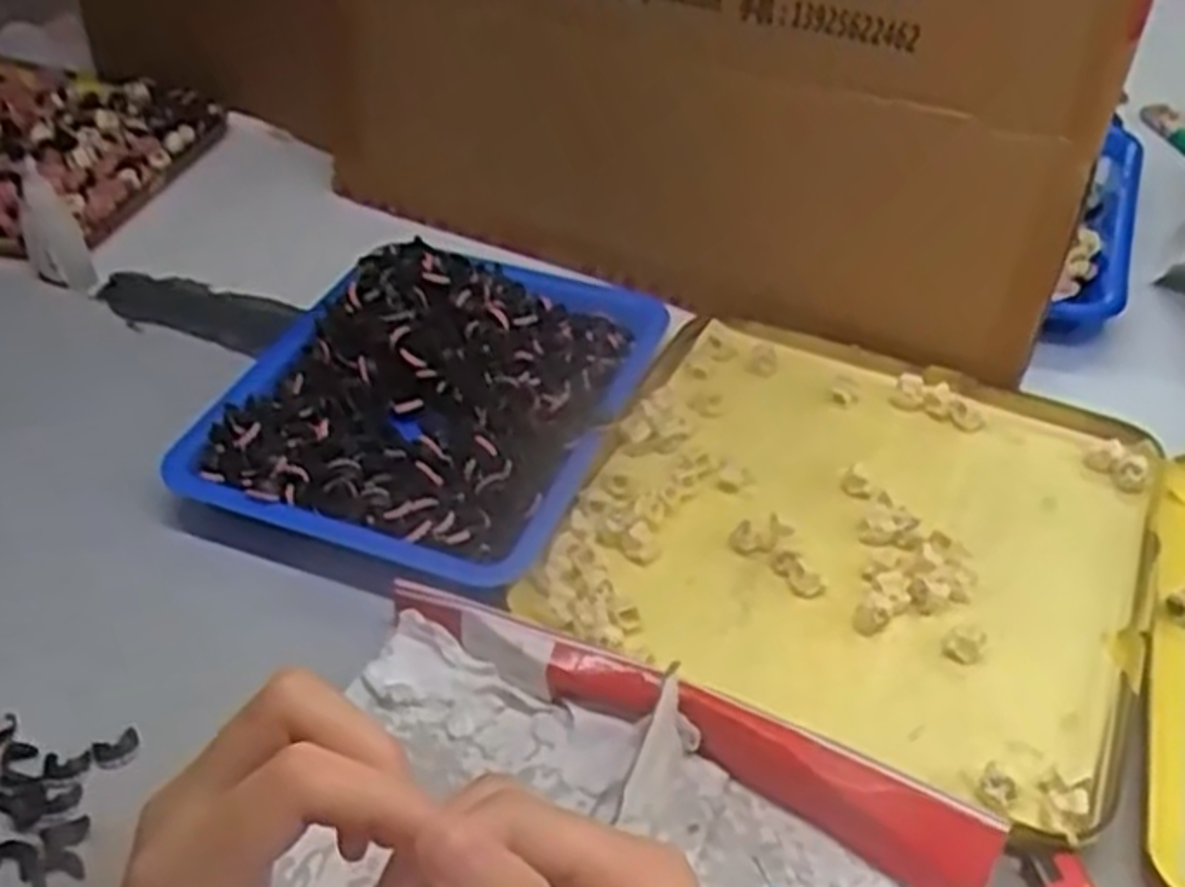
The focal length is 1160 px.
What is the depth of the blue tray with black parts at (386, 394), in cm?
56.3
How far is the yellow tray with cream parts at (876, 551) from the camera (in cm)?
51.5
